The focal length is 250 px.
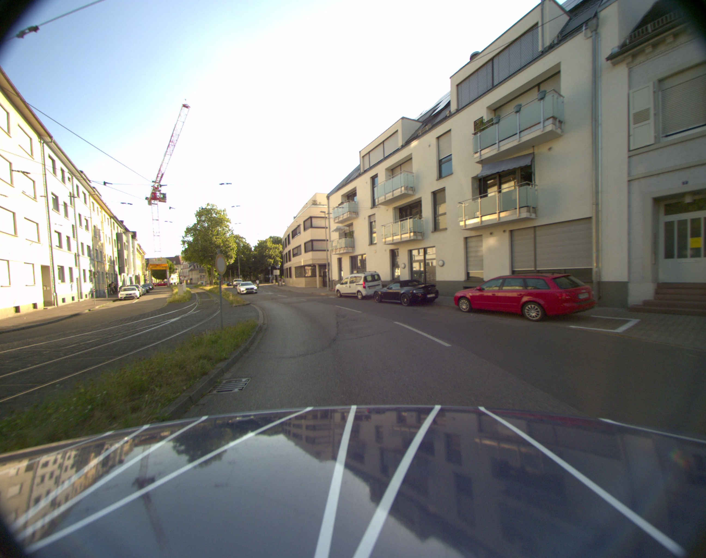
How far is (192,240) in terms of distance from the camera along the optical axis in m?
48.6

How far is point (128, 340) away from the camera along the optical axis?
8.22m

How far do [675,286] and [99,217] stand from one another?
53.8 metres

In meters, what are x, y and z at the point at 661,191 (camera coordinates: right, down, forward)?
(9.51, -2.78, 7.67)

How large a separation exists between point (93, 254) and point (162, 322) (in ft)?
101

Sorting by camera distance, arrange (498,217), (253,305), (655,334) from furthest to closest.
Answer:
(253,305) → (498,217) → (655,334)

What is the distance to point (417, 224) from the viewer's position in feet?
51.0

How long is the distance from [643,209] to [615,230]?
0.85 metres

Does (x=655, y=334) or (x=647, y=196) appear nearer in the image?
(x=655, y=334)

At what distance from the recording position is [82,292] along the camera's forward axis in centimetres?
2609

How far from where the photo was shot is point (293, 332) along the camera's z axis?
26.0 feet

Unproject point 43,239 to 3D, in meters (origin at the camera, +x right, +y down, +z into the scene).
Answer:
(-23.02, -3.09, 18.39)

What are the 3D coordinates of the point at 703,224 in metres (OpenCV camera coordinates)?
(10.47, -1.71, 7.44)

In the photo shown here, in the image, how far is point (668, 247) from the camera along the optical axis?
7.97 metres

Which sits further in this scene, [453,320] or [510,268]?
[510,268]

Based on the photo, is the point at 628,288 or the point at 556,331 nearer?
the point at 556,331

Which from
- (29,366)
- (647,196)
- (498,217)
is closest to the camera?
(29,366)

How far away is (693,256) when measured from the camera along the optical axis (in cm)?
761

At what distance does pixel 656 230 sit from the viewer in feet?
26.5

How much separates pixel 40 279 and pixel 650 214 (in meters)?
33.2

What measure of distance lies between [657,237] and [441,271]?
27.1 ft

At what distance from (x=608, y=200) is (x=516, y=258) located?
359 centimetres

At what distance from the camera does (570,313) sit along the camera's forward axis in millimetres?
6886
